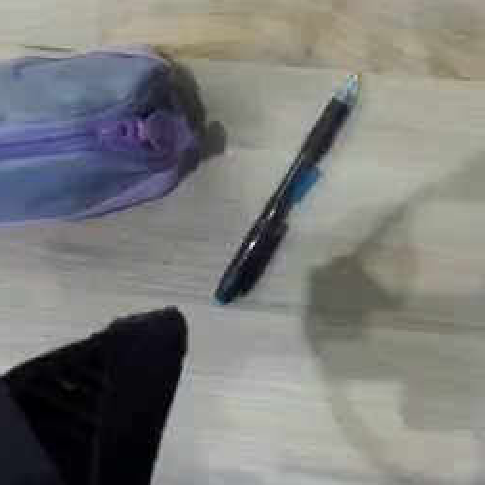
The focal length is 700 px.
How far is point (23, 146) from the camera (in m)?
0.309
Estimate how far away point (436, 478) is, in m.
0.388
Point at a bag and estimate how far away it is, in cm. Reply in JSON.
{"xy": [31, 138], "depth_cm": 30.8}
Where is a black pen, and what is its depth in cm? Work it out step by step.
Pixel: (261, 242)
Edges: (225, 301), (359, 77)
Span in pixels = sqrt((359 - 225)^2 + (301 - 77)^2) = 261 px
Physical span: about 14.2 cm
Depth = focal length * physical span / span in pixels = 700 * 14.2 / 261 = 38.1 cm
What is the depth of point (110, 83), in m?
0.325
